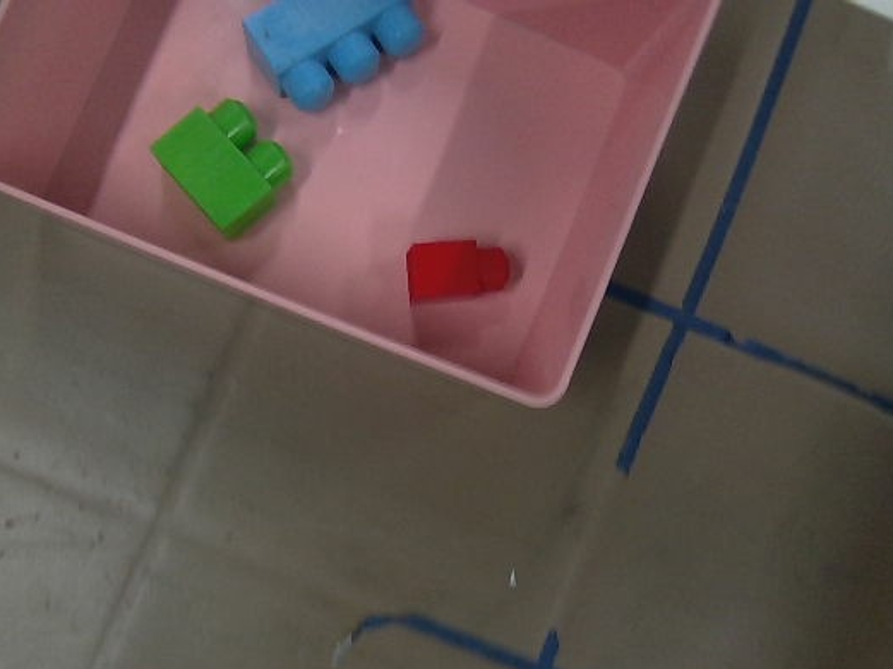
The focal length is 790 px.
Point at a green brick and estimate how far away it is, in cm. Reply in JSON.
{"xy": [230, 172], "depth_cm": 45.0}
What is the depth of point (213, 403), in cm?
47.8
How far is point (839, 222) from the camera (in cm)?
50.2
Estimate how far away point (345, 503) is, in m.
0.48
